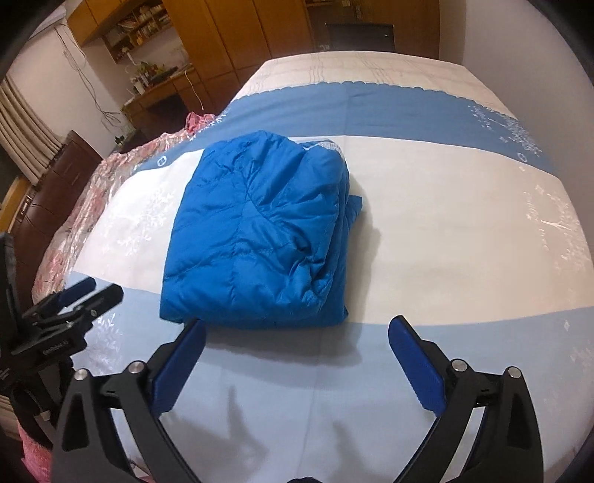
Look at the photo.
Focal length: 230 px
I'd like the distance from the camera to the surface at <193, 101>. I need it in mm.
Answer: 1620 mm
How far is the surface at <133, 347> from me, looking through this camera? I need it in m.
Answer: 0.27 m
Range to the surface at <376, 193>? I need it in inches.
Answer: 12 in
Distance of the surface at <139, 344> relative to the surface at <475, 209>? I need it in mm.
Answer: 544 mm
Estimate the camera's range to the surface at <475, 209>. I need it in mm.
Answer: 261 mm
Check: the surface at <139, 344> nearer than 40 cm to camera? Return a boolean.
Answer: true
